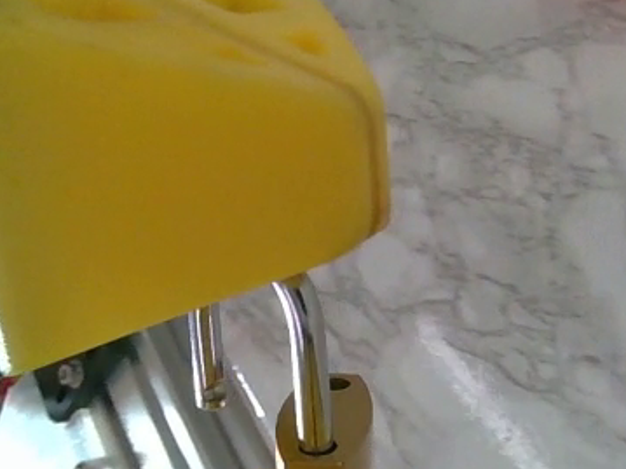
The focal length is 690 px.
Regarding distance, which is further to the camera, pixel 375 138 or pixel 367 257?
pixel 367 257

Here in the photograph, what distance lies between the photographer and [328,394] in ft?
0.265

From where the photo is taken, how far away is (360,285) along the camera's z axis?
24.8cm

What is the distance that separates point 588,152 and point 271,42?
158mm

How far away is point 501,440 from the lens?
20.6 centimetres

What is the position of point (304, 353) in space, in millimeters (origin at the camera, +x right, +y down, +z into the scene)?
(-1, 14, 79)

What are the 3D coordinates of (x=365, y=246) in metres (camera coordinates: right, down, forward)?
(0.019, 0.004, 0.249)

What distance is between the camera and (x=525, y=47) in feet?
0.715

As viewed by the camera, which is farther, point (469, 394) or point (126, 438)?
point (126, 438)

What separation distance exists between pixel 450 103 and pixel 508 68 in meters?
0.022

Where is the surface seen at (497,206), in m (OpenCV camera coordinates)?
(0.059, -0.009, 0.217)

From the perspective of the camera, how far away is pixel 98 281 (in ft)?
0.203

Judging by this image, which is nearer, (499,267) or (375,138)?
(375,138)

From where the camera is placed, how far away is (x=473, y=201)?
0.732 feet

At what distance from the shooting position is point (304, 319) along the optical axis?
0.252 ft

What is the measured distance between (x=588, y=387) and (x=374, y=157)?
0.511 ft

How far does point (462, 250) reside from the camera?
0.732 feet

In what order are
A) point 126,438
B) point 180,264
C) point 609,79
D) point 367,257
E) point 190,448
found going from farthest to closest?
point 126,438
point 190,448
point 367,257
point 609,79
point 180,264

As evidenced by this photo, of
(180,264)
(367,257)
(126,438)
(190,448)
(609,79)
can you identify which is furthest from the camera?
(126,438)

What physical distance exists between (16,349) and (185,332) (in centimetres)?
25.2

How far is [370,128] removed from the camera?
0.203 ft
